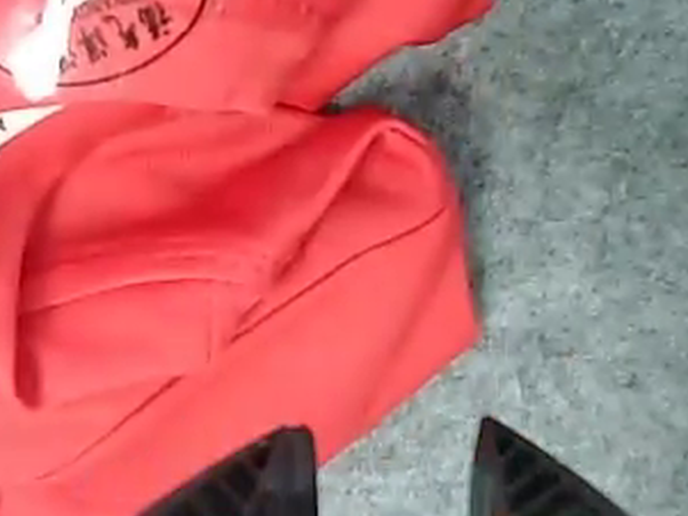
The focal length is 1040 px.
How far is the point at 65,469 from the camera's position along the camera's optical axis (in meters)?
0.168

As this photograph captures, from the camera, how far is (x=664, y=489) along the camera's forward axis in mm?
202

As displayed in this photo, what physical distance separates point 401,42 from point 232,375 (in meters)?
0.058

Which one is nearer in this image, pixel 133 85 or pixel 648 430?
pixel 133 85

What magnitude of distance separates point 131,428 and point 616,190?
9.1 cm

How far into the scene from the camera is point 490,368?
0.634ft

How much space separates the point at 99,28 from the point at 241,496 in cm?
6.1

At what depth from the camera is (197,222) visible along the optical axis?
155 millimetres

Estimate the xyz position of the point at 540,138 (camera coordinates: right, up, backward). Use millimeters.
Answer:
(34, 21, -178)

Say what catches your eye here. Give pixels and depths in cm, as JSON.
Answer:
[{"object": "crumpled red shirt", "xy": [108, 174], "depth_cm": 16.0}]

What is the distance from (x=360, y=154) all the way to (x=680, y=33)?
0.192ft

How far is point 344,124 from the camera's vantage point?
15.7cm

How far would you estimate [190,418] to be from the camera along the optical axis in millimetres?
168

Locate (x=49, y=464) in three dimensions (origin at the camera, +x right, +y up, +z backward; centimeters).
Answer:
(-4.6, -3.3, -16.4)

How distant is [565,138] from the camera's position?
0.582 feet

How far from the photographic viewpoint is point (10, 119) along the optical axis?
14.5 cm
